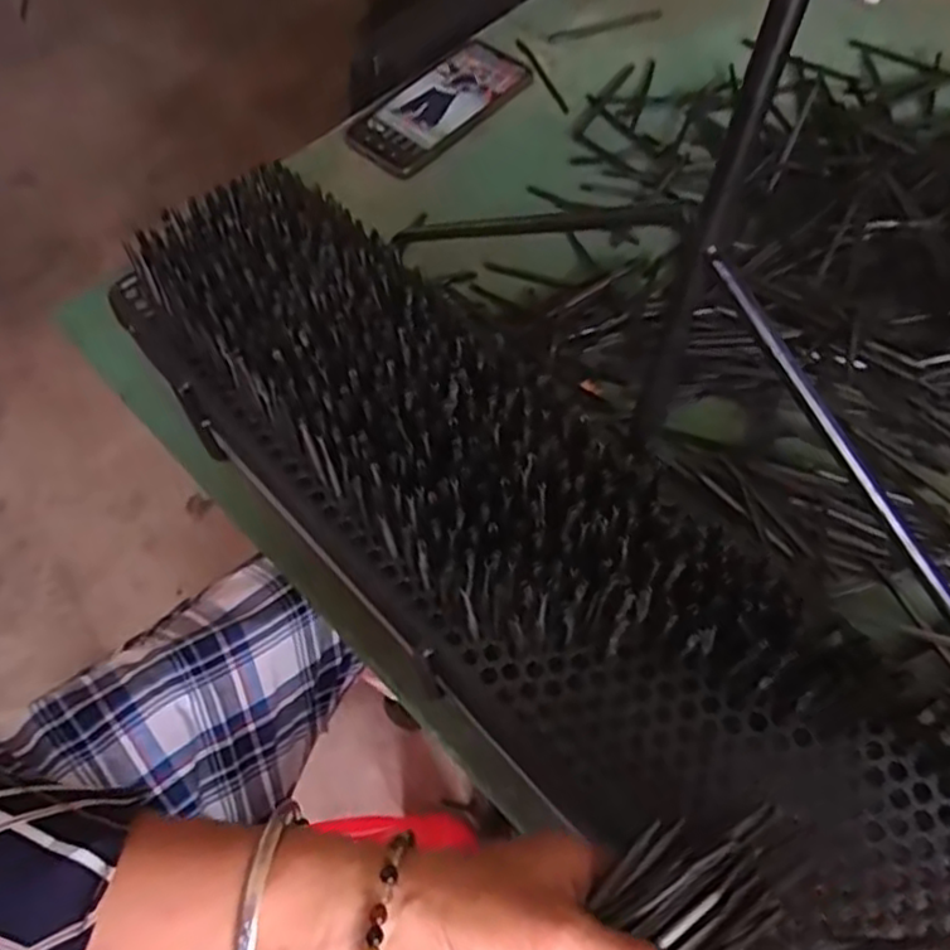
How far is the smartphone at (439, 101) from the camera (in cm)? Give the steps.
Opposite edges: (368, 158), (515, 58)
Physical size across the line of sight ≈ 14.9 cm
Size in the image = √((515 − 368)² + (158 − 58)²) = 178 px
Focal length ≈ 790 px
Distance from the camera = focal length × physical size ÷ size in the image = 790 × 14.9 ÷ 178 = 66.1 cm
